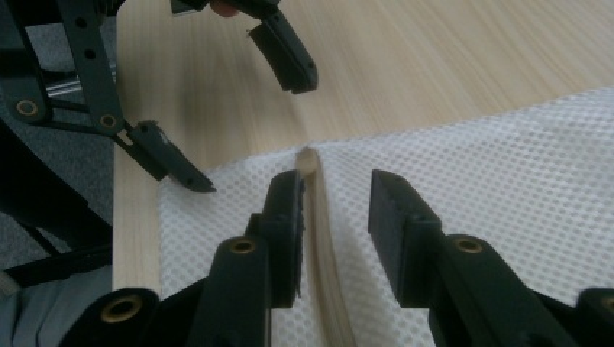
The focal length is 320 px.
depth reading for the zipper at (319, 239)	0.142 m
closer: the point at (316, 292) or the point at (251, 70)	The point at (316, 292)
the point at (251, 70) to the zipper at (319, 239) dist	0.120 m
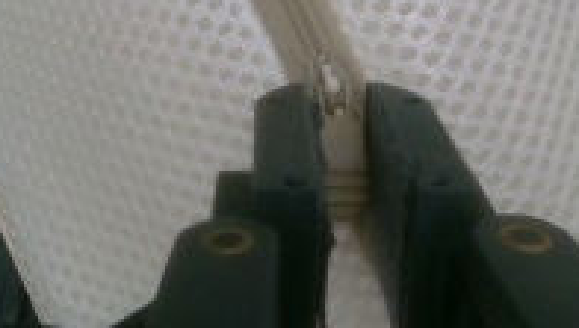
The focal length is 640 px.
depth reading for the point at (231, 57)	0.101 m
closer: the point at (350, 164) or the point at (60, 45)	The point at (350, 164)
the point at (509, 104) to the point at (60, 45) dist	0.084 m
